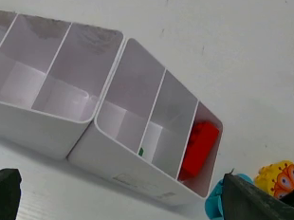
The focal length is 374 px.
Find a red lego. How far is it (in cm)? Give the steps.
Pixel: (197, 150)
Opposite edges: (190, 178), (209, 120)
Apparent span = √((209 − 190)² + (178 − 120)²) = 61 px
Actual span ≈ 6.9 cm
Distance = focal length × actual span ÷ apparent span = 374 × 6.9 ÷ 61 = 42.3 cm
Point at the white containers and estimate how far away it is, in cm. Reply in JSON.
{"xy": [10, 122], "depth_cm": 34.0}
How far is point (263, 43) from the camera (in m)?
0.571
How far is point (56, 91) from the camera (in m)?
0.426
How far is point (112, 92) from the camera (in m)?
0.424
